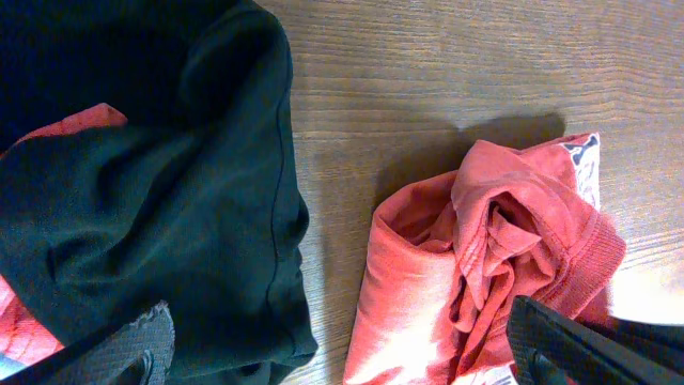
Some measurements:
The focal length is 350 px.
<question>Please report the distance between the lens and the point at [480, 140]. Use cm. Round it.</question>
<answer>23 cm</answer>
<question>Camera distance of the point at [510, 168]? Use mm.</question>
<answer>203 mm</answer>
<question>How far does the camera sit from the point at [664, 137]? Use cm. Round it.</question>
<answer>35 cm</answer>
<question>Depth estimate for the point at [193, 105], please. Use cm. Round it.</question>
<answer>14 cm</answer>
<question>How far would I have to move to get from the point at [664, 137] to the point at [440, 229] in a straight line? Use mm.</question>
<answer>305 mm</answer>
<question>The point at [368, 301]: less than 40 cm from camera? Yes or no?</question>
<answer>Yes</answer>
